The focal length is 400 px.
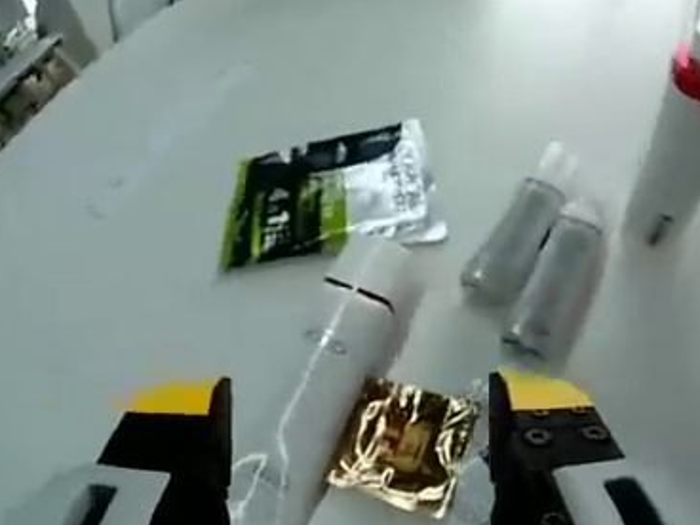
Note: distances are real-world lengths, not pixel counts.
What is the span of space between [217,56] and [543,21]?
44.4 centimetres

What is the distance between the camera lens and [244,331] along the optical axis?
247 mm

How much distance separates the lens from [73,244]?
342 mm

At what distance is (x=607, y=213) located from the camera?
0.227m

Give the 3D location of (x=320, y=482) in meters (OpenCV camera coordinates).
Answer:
(-0.014, 0.113, 0.184)

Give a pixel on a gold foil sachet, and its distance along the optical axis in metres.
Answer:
[411, 440], 0.187 metres

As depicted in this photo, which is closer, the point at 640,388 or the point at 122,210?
the point at 640,388

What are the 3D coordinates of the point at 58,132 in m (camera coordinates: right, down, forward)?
(-0.503, -0.204, 0.530)

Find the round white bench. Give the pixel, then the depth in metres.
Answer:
[78, 177], 0.413 metres

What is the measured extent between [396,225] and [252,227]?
107 millimetres

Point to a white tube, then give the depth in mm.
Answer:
[335,368], 197 mm

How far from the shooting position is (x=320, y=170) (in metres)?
0.305

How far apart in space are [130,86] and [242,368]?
21.28 inches

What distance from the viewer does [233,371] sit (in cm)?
23.3

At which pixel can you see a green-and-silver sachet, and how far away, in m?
(335, 193), 0.289 m

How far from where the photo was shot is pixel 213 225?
1.002ft

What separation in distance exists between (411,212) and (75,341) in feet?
0.938

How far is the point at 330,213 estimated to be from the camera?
0.918 ft

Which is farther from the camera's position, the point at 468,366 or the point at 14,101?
the point at 14,101

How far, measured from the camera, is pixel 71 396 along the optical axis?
0.244m

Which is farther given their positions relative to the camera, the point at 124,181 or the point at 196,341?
the point at 124,181
